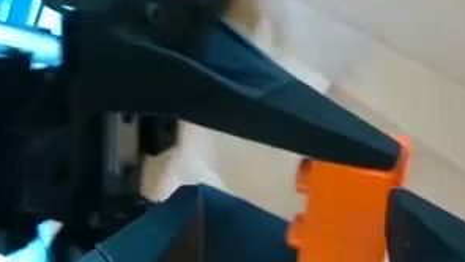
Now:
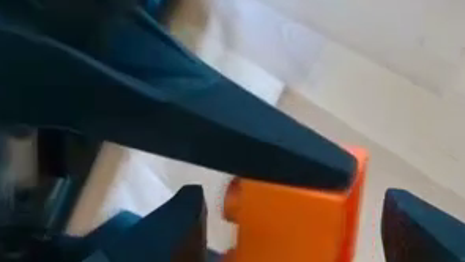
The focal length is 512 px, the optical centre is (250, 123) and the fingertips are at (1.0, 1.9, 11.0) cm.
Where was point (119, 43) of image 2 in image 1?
[212, 49]
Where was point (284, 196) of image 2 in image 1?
[344, 173]
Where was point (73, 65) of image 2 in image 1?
[186, 70]
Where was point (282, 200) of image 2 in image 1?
[343, 176]
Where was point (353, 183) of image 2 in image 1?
[399, 165]
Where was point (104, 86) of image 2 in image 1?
[208, 85]
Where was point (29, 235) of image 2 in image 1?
[130, 200]
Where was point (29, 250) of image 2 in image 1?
[129, 212]
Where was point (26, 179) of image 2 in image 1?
[128, 154]
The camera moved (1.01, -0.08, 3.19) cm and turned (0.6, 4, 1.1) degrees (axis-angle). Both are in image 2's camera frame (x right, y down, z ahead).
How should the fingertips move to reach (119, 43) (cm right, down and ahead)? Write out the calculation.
Same point in image 1: (212, 49)
Lens distortion: small
Without the rotation = (212, 49) rotated by (-0.6, -4, -1.1) degrees = (175, 55)
Parallax in x = 175 - 119 = 56 px
Pixels from centre = 175 - 250 = -75 px
Depth = (focal length * move right - pixels from centre * move ahead) / parallax = (512 * 1.01 - (-75) * 3.19) / 56 = (517.12 - (-239.25)) / 56 = 756.37 / 56 = 13.5 cm
Right of the camera = (x - centre x) * depth / focal length = (119 - 250) * 13.5 / 512 = -3.5 cm
Down from the camera = (y - centre y) * depth / focal length = (43 - 123) * 13.5 / 512 = -2.1 cm
Offset = (right, down, depth) - fingertips = (-3.5, -2.1, 13.5) - (1.0, 1.9, 11.0) = (-4.5, -4.0, 2.5) cm
Between the fingers? no
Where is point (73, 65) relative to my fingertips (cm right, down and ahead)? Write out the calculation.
Same point in image 1: (186, 70)
Lens distortion: small
Without the rotation = (186, 70) rotated by (-0.6, -4, -1.1) degrees = (148, 76)
Parallax in x = 148 - 73 = 75 px
Pixels from centre = 148 - 250 = -102 px
Depth = (focal length * move right - pixels from centre * move ahead) / parallax = (512 * 1.01 - (-102) * 3.19) / 75 = (517.12 - (-325.38)) / 75 = 842.5 / 75 = 11.2 cm
Right of the camera = (x - centre x) * depth / focal length = (73 - 250) * 11.2 / 512 = -3.9 cm
Down from the camera = (y - centre y) * depth / focal length = (65 - 123) * 11.2 / 512 = -1.3 cm
Offset = (right, down, depth) - fingertips = (-3.9, -1.3, 11.2) - (1.0, 1.9, 11.0) = (-4.9, -3.2, 0.2) cm
Between the fingers? no
